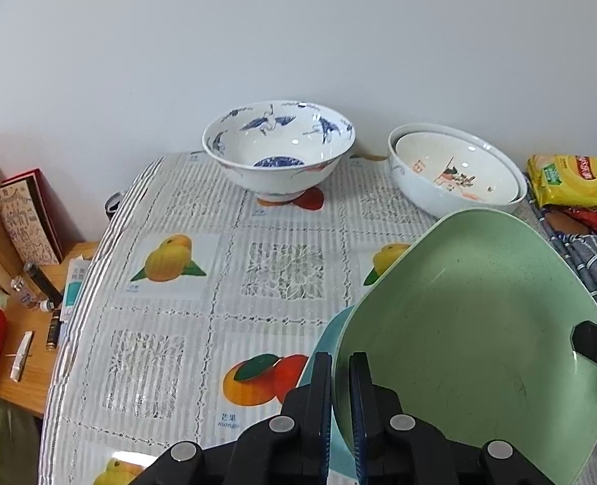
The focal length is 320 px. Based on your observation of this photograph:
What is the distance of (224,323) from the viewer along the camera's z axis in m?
0.273

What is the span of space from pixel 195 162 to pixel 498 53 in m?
0.486

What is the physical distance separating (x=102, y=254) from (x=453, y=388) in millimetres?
380

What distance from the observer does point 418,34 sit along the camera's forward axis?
1.141 feet

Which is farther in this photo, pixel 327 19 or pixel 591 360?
pixel 327 19

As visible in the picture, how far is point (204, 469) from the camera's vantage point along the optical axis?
0.196ft

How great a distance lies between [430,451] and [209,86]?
0.482 meters

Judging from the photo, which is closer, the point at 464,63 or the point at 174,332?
the point at 174,332

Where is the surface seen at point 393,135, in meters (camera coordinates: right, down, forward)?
(0.123, -0.147, 0.394)

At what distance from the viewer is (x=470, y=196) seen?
1.283 feet

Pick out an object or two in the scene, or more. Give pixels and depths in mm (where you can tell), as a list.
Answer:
- table (180, 295): 293 mm
- blue plate (331, 336)

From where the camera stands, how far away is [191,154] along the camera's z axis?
1.544 ft

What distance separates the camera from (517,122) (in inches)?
16.35

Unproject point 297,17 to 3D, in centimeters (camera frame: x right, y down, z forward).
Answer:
(-1.2, -30.2, 34.5)

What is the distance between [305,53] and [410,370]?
411mm

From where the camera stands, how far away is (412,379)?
12.3 centimetres

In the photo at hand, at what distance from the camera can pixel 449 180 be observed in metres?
0.413

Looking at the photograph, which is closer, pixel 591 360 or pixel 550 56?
pixel 591 360
